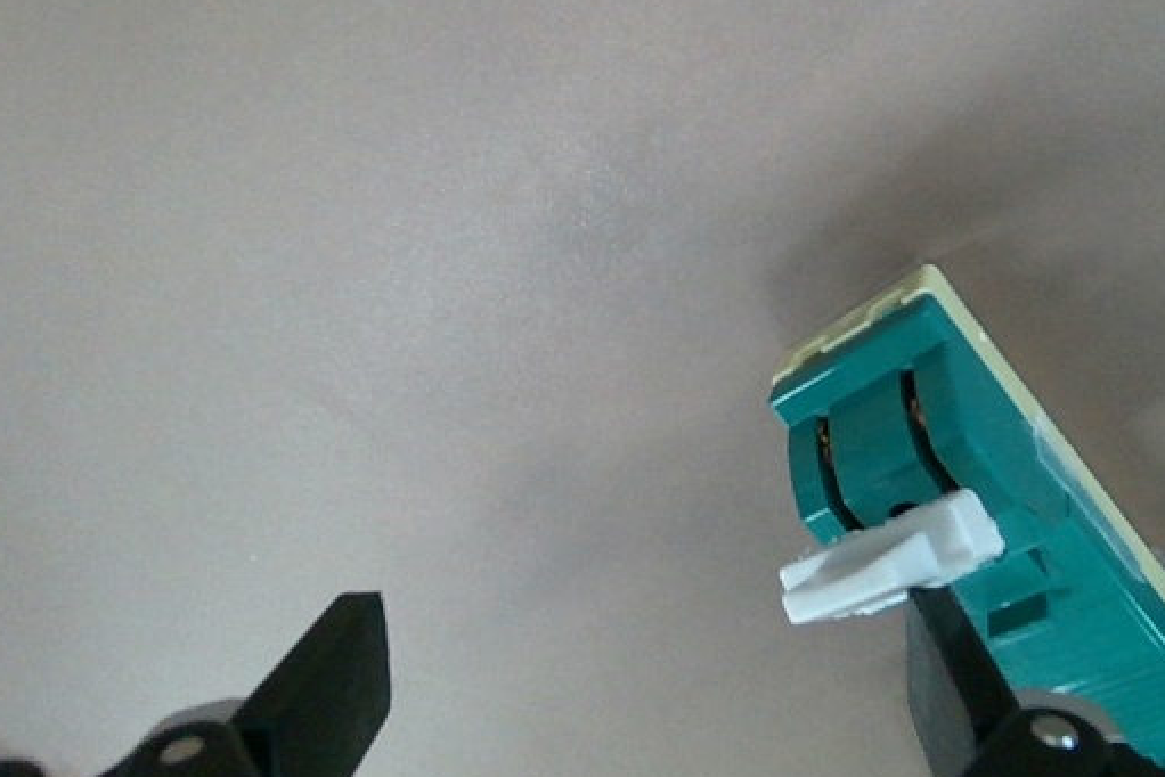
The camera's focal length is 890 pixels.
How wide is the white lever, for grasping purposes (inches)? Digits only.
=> 0.5
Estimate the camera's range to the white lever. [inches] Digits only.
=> 6.1
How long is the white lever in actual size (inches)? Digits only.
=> 1.6
